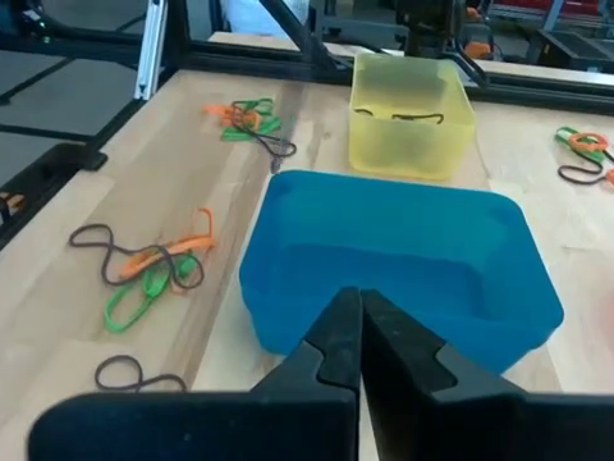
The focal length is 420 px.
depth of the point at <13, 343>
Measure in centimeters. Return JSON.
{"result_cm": 27.3}
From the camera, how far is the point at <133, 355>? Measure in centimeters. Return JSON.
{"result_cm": 27.0}
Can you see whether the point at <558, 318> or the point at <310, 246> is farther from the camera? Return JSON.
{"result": "point at <310, 246>"}
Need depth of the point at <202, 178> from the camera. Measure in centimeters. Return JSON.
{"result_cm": 42.0}
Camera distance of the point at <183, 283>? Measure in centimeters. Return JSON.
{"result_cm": 31.6}
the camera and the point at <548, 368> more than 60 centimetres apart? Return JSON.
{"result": false}
